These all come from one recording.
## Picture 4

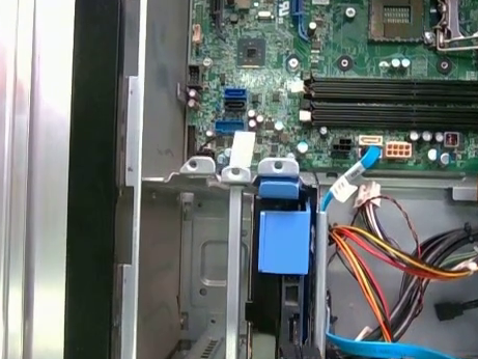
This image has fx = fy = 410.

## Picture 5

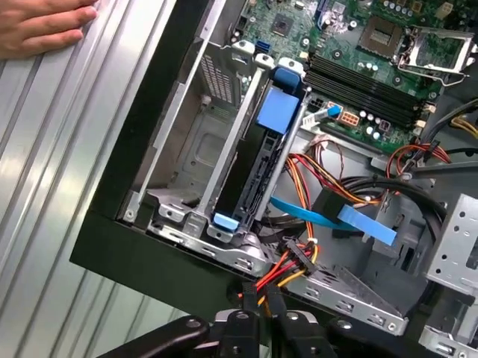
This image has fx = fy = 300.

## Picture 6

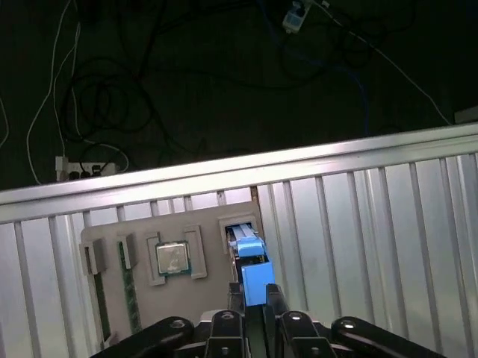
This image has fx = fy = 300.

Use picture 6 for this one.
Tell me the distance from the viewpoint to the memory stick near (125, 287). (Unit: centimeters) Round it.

31 cm

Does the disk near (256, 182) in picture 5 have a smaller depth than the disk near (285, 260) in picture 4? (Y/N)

N

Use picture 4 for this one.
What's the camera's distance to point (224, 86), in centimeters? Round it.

32 cm

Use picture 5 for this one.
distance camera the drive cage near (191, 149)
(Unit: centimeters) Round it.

35 cm

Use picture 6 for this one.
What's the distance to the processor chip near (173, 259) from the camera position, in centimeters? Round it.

33 cm

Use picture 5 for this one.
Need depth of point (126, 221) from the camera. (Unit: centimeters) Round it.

19 cm

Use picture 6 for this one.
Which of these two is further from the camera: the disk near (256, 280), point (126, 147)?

point (126, 147)

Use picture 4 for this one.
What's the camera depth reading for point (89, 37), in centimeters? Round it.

17 cm

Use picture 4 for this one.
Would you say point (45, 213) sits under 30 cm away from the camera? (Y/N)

N

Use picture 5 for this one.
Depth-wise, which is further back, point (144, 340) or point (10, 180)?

point (10, 180)

